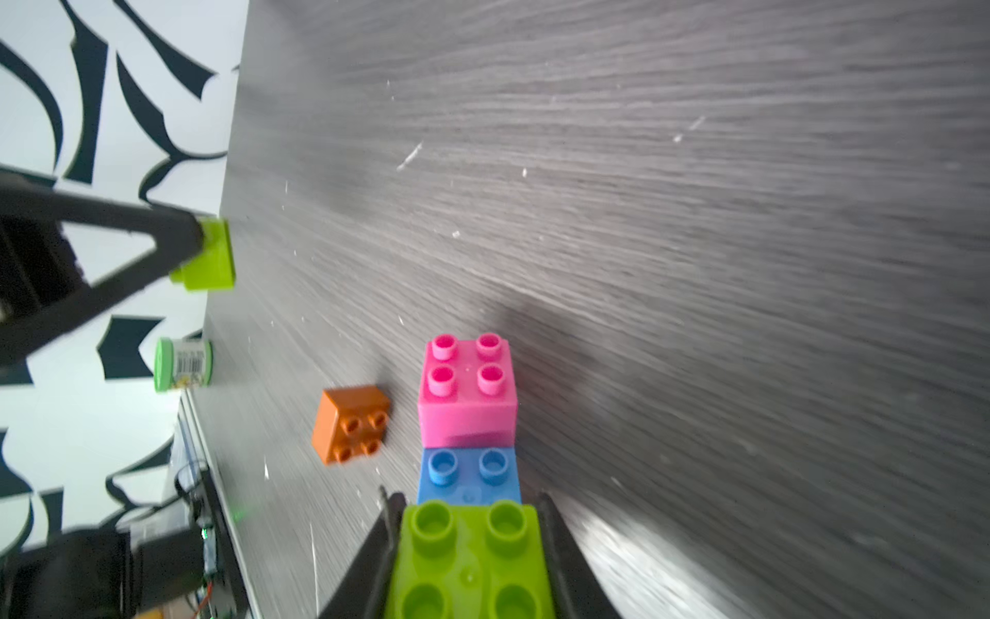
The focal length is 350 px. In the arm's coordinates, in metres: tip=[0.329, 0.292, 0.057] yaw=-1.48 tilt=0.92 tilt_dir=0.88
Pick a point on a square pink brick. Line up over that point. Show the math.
Square pink brick: at (469, 403)
Where the gripper would land: (484, 509)
Error right in the picture ≈ -0.008 m
Error up in the picture ≈ 0.026 m
Picture right, in the arm's axes = (cos(yaw), sin(yaw)) = (cos(-1.48), sin(-1.48)) = (0.091, -0.996)
Picture up, in the arm's axes = (-sin(yaw), cos(yaw)) = (0.996, 0.091)
Move = error right * picture right + error up * picture up = -0.008 * (0.091, -0.996) + 0.026 * (0.996, 0.091) = (0.025, 0.010) m
Goal = tip + move = (0.329, 0.292) + (0.025, 0.010) = (0.354, 0.302) m
Length of the move = sqrt(0.025^2 + 0.010^2) = 0.027 m
Lined up before moving (within 0.02 m)? 0.027 >= 0.02, so no
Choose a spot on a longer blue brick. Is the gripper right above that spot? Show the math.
Longer blue brick: at (462, 475)
Where the gripper would land: (484, 509)
Error right in the picture ≈ -0.009 m
Error up in the picture ≈ 0.007 m
Picture right, in the arm's axes = (cos(yaw), sin(yaw)) = (cos(-1.48), sin(-1.48)) = (0.091, -0.996)
Picture up, in the arm's axes = (-sin(yaw), cos(yaw)) = (0.996, 0.091)
Move = error right * picture right + error up * picture up = -0.009 * (0.091, -0.996) + 0.007 * (0.996, 0.091) = (0.006, 0.010) m
Goal = tip + move = (0.329, 0.292) + (0.006, 0.010) = (0.335, 0.302) m
Length of the move = sqrt(0.006^2 + 0.010^2) = 0.012 m
Lined up (within 0.02 m)? 0.012 < 0.02, so yes
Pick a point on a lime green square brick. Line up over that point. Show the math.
Lime green square brick: at (469, 570)
Where the gripper would land: (484, 509)
Error right in the picture ≈ 0.017 m (measured in the arm's xy plane; from this camera angle, the point appears left of the landing spot)
Error up in the picture ≈ 0.000 m
Picture right, in the arm's axes = (cos(yaw), sin(yaw)) = (cos(-1.48), sin(-1.48)) = (0.091, -0.996)
Picture up, in the arm's axes = (-sin(yaw), cos(yaw)) = (0.996, 0.091)
Move = error right * picture right + error up * picture up = 0.017 * (0.091, -0.996) + 0.000 * (0.996, 0.091) = (0.002, -0.017) m
Goal = tip + move = (0.329, 0.292) + (0.002, -0.017) = (0.331, 0.275) m
Length of the move = sqrt(0.002^2 + (-0.017)^2) = 0.017 m
Lined up before moving (within 0.02 m)? 0.017 < 0.02, so yes
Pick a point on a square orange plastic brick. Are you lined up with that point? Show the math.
Square orange plastic brick: at (352, 416)
Where the gripper would land: (484, 509)
Error right in the picture ≈ -0.106 m
Error up in the picture ≈ 0.011 m
Picture right, in the arm's axes = (cos(yaw), sin(yaw)) = (cos(-1.48), sin(-1.48)) = (0.091, -0.996)
Picture up, in the arm's axes = (-sin(yaw), cos(yaw)) = (0.996, 0.091)
Move = error right * picture right + error up * picture up = -0.106 * (0.091, -0.996) + 0.011 * (0.996, 0.091) = (0.001, 0.107) m
Goal = tip + move = (0.329, 0.292) + (0.001, 0.107) = (0.330, 0.399) m
Length of the move = sqrt(0.001^2 + 0.107^2) = 0.107 m
Lined up (within 0.02 m)? 0.107 >= 0.02, so no
